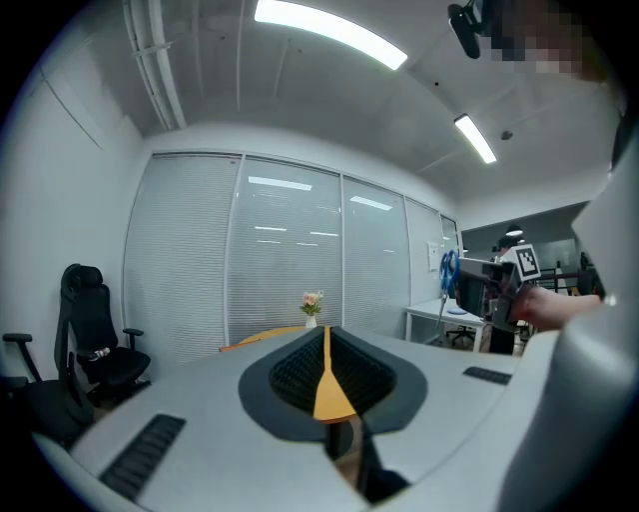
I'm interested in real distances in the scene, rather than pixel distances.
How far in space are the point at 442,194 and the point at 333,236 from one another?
2.959 meters

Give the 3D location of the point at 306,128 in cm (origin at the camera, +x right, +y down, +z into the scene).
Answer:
(-19.0, -158.2, 156.8)

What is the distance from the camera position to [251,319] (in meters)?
1.186

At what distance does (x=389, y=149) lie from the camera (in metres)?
2.091

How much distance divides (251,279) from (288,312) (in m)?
0.443

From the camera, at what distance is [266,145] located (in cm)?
136.6

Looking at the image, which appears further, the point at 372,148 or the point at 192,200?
the point at 372,148

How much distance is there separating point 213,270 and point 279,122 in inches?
71.14

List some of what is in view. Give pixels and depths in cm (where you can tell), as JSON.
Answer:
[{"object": "round wooden counter", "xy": [256, 339]}, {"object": "flower vase", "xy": [313, 304], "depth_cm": 87.9}, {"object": "blinds", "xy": [281, 260], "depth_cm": 133.7}]

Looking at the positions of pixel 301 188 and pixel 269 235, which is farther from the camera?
pixel 301 188

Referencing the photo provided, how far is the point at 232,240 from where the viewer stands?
1.201 m

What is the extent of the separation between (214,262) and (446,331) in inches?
140.60

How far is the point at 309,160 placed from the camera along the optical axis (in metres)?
1.533

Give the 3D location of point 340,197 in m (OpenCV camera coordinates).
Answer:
(0.224, -0.642, 1.633)

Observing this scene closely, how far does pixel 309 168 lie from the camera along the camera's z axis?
1.534 metres

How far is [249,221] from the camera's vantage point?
1.268 meters

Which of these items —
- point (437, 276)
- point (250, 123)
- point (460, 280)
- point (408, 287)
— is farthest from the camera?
point (437, 276)

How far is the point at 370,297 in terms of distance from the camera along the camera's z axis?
5.351 feet
